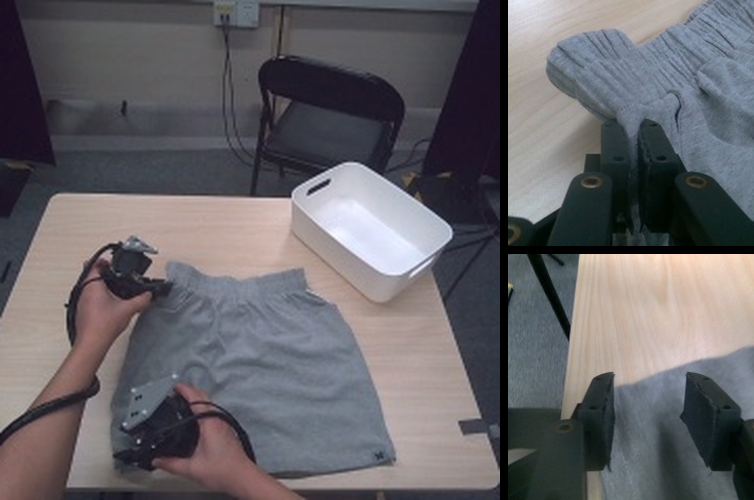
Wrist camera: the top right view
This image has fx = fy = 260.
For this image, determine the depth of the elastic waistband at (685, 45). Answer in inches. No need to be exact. 8 in
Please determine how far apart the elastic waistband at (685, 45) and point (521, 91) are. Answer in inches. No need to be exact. 5 in
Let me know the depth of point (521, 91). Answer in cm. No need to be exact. 18 cm
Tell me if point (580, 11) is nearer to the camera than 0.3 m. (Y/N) Y
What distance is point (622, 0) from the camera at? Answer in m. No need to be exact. 0.24 m
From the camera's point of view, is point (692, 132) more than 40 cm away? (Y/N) N
